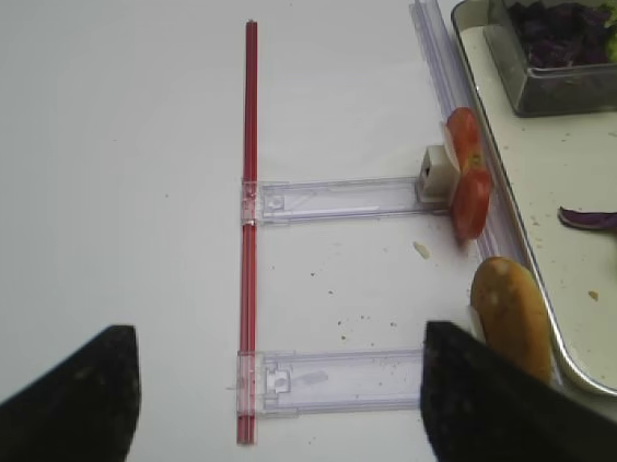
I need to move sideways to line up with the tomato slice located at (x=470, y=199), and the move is 12.5cm to the right.
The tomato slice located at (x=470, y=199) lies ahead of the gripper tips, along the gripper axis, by 22.4cm.
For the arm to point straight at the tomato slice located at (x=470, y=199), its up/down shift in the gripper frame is 3.2cm down.
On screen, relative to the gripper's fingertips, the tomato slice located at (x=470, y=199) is higher.
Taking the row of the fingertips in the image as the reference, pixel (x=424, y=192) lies above it.
